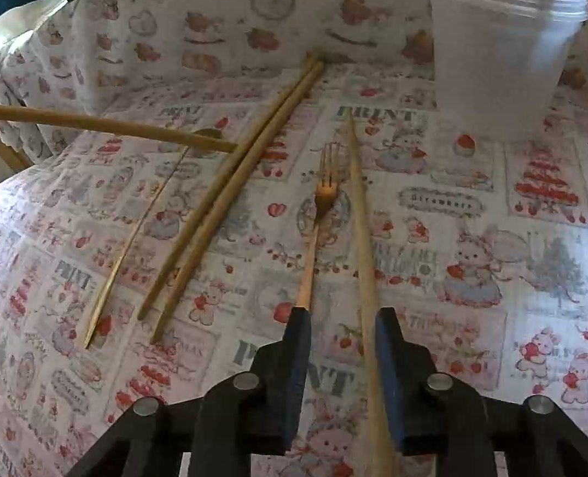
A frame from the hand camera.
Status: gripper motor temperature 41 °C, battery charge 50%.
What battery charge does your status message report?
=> 50%
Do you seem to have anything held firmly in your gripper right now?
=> No, the fingers look open
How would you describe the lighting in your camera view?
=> Rather dim and soft
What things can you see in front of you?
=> I can see several thin wooden sticks, a fork, another slim utensil, a white container and a patterned cloth.
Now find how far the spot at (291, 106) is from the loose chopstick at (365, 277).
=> 14.1cm
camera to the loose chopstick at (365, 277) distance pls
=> 14.8cm
